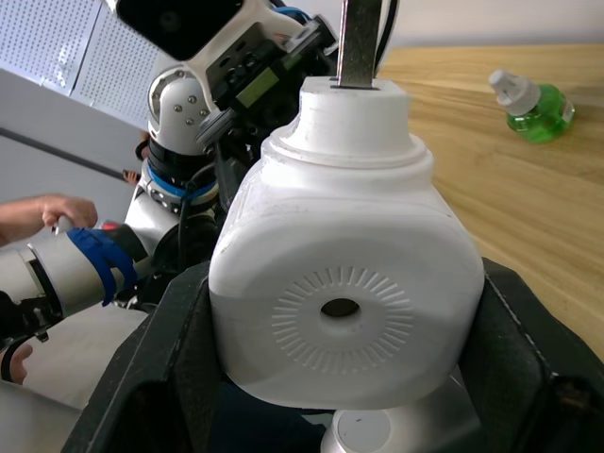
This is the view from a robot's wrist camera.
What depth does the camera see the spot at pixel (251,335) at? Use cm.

7.9

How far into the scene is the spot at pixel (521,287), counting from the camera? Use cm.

7.3

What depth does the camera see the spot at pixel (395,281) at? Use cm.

7.2

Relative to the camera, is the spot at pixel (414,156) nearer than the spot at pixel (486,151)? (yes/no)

Yes.

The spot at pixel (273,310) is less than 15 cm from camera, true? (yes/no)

Yes.

